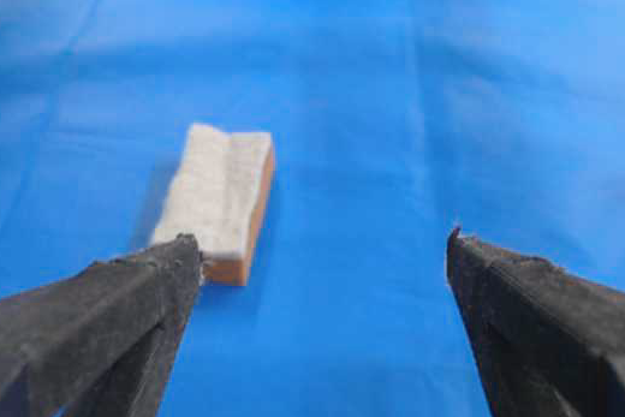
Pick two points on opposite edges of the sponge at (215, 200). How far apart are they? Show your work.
Actual size ≈ 5.7 cm
Endpoints: (170, 189), (263, 212)
Apparent size = √((263 - 170)² + (212 - 189)²) = 96 px
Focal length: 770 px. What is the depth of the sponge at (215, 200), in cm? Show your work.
Depth = focal length × actual size / apparent size = 770 × 5.7 / 96 = 45.7 cm
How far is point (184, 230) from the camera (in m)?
0.43
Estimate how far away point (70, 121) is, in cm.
52.5
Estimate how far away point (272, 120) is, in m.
0.54
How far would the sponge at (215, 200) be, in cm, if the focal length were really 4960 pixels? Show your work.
Depth = focal length × actual size / apparent size = 4960 × 5.7 / 96 = 294.5 cm
